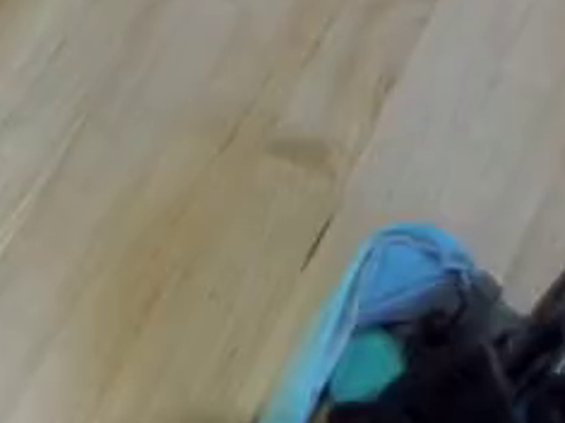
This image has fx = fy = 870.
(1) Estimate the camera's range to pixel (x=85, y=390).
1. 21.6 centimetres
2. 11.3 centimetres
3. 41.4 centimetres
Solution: 3.
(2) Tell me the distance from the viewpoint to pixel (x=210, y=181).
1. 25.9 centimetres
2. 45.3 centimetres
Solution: 2.
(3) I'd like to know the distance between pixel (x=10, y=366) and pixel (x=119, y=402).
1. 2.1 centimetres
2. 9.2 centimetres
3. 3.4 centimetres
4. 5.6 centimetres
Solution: 4.
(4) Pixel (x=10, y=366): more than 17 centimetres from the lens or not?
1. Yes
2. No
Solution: 1.
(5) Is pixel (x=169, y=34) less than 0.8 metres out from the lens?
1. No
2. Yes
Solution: 2.
